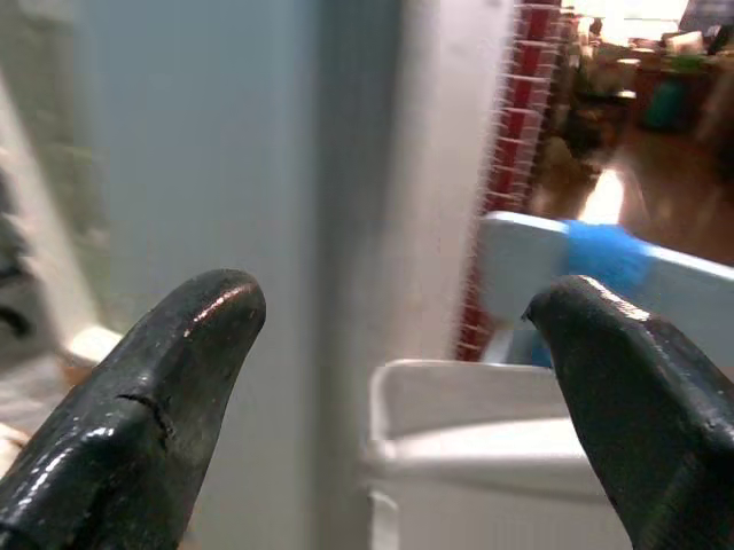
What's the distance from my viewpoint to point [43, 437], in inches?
2.2

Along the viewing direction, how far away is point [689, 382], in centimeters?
6.3

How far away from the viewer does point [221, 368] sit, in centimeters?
7.8

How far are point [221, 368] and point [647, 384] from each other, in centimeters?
6.8

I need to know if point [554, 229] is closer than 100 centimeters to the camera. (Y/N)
Y

